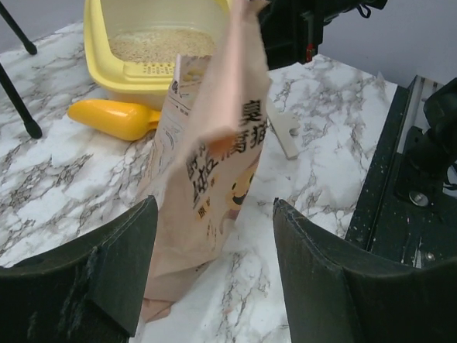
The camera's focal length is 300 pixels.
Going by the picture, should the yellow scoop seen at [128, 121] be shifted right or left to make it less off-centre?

Right

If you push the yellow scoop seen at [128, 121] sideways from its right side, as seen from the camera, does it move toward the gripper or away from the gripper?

Away from the gripper

